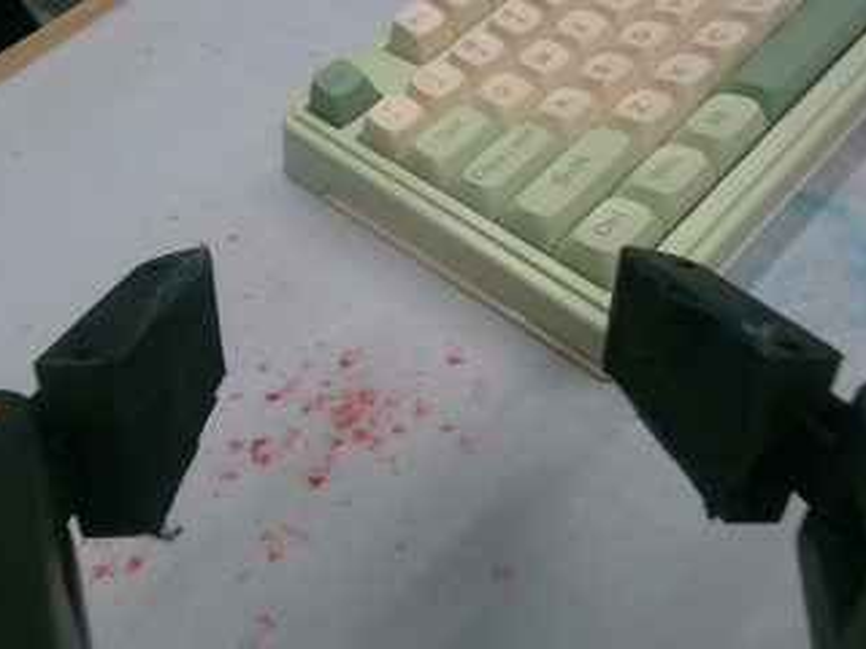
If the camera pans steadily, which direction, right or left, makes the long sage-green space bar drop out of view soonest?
left
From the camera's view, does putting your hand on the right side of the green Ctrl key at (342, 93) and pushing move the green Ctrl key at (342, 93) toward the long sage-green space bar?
no
